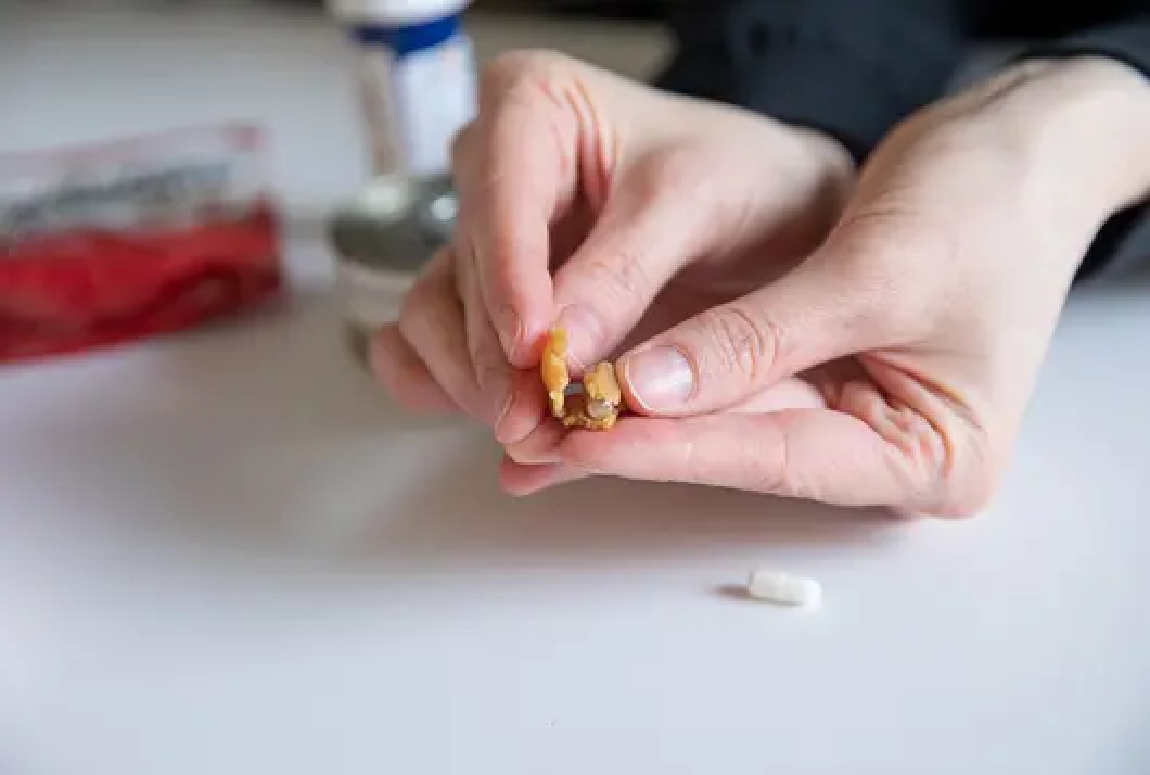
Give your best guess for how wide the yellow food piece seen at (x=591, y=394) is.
0.016m
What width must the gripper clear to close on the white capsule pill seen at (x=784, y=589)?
0.006m
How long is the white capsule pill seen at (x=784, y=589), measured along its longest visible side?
0.017m
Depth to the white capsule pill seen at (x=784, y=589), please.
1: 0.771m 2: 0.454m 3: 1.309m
2: 0.454m
